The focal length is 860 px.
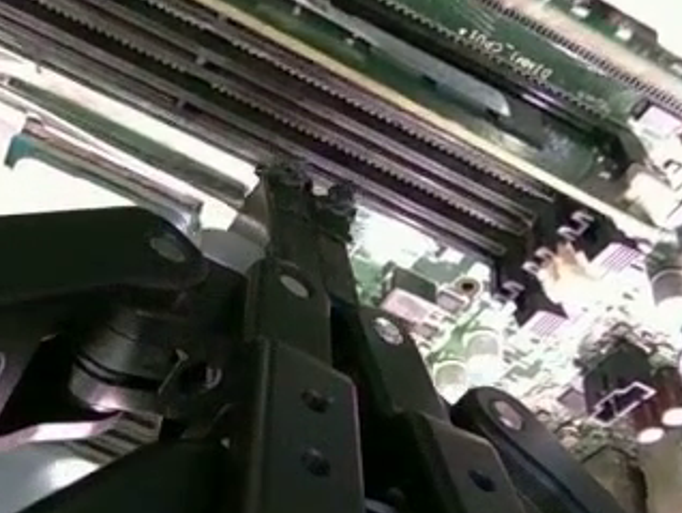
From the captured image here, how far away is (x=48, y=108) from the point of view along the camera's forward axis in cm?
16.4

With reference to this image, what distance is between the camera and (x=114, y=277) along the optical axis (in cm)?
9.8

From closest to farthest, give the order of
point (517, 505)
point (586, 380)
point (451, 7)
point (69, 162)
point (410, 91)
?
1. point (517, 505)
2. point (410, 91)
3. point (451, 7)
4. point (69, 162)
5. point (586, 380)

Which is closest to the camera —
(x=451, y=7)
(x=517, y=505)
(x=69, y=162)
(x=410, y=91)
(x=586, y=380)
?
(x=517, y=505)

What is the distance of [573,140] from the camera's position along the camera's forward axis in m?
0.15

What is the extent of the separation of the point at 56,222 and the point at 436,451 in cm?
5.3

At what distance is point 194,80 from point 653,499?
0.14m

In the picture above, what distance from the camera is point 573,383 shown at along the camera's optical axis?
0.679 feet

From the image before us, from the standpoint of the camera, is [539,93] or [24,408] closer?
[24,408]

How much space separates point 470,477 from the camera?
9.4 cm

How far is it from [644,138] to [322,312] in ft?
0.25

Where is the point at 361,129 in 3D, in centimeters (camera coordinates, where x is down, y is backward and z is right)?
(-2.3, -16.1, 0.3)

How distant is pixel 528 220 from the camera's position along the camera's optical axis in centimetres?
17.1

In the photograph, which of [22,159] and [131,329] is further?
[22,159]

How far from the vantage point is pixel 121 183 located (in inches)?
6.81

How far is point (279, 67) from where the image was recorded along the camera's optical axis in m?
0.16

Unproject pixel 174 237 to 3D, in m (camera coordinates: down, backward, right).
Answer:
(-0.003, -0.117, -0.023)

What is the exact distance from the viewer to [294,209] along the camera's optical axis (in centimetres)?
15.2

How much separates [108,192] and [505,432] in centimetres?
9.4

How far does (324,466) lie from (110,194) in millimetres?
106

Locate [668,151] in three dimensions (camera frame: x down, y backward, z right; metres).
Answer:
(-0.019, -0.164, 0.059)

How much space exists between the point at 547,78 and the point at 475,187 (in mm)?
24

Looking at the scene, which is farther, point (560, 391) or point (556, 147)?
point (560, 391)
